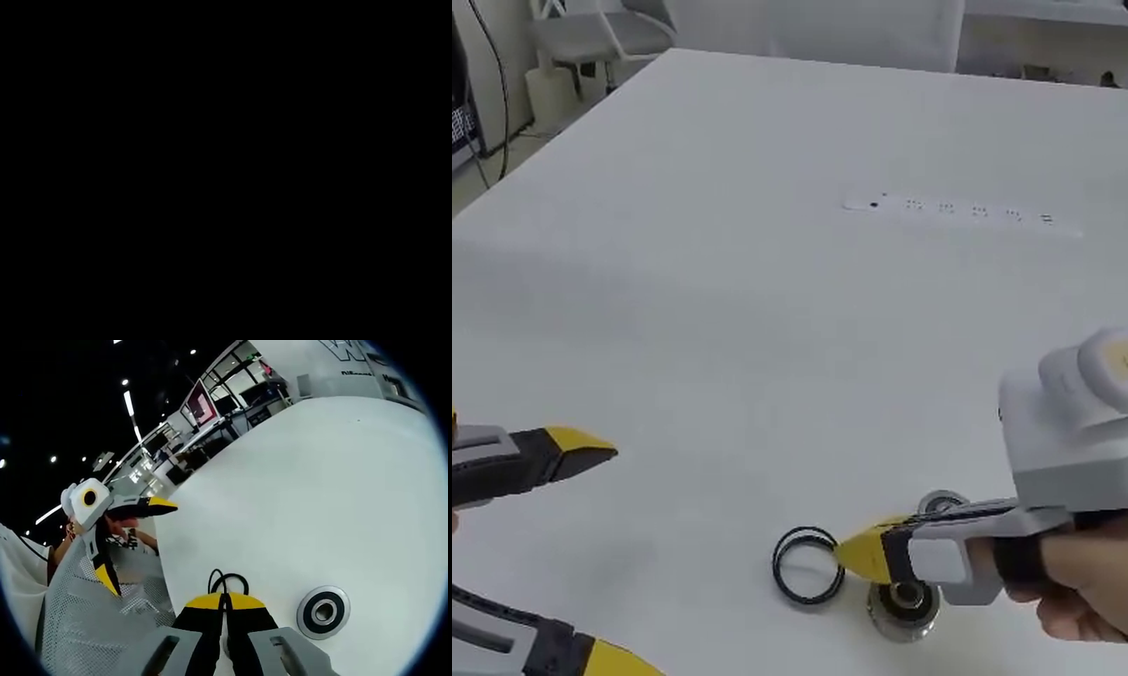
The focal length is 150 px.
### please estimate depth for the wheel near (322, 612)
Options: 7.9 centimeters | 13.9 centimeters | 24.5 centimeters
7.9 centimeters

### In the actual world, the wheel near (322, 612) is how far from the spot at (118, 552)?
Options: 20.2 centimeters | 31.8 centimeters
31.8 centimeters

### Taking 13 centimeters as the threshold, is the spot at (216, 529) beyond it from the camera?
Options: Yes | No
Yes

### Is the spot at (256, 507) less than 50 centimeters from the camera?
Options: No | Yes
Yes

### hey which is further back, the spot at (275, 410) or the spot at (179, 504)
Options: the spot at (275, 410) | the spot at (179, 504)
the spot at (275, 410)

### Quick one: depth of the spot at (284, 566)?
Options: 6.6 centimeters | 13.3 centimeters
13.3 centimeters

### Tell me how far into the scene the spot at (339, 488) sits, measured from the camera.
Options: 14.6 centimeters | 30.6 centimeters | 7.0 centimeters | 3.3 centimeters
14.6 centimeters

